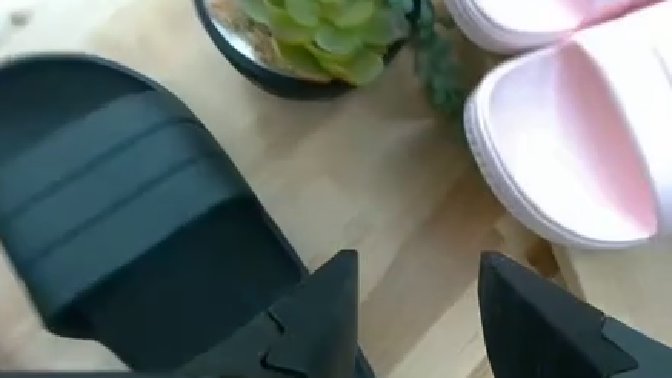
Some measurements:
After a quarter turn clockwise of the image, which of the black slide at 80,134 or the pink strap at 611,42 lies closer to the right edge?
the pink strap
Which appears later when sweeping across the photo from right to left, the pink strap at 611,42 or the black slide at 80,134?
the black slide
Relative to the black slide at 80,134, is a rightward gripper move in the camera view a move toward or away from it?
away from
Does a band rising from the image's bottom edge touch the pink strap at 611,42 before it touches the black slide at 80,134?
no
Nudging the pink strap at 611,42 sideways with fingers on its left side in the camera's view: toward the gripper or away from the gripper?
away from the gripper
